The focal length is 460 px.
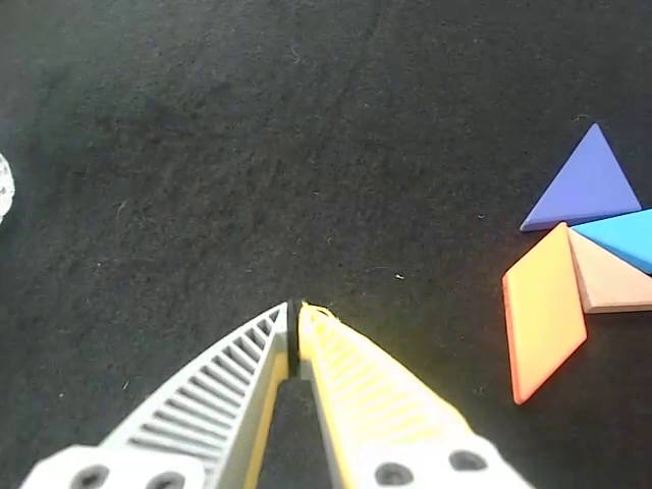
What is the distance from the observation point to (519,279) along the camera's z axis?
0.171 m

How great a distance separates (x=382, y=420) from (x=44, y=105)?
9.80 inches

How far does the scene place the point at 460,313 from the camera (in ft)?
0.576

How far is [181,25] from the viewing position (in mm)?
273

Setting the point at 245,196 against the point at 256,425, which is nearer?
the point at 256,425

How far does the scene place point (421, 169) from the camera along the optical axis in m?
0.209

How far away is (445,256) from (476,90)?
95mm

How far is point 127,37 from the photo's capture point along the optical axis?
27.2 centimetres

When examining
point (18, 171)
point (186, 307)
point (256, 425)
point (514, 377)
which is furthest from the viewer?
point (18, 171)

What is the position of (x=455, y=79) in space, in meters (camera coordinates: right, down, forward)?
(0.071, -0.080, 0.235)

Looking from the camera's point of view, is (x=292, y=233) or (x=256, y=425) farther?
(x=292, y=233)

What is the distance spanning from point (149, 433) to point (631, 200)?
0.624 feet

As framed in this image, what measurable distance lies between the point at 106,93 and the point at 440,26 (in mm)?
184

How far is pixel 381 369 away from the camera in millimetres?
106

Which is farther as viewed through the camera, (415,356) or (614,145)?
(614,145)

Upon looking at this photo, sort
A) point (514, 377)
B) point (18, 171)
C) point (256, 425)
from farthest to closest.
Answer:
point (18, 171) > point (514, 377) > point (256, 425)

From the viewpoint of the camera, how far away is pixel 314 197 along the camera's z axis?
0.679ft

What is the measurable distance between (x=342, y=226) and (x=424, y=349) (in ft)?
0.199

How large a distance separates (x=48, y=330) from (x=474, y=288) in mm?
170

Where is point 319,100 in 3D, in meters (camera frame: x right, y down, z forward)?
(0.002, -0.070, 0.235)

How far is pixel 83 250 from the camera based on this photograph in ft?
0.670

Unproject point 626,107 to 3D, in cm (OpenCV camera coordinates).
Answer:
(14.5, -6.2, 21.7)

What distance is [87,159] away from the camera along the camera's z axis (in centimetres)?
22.9
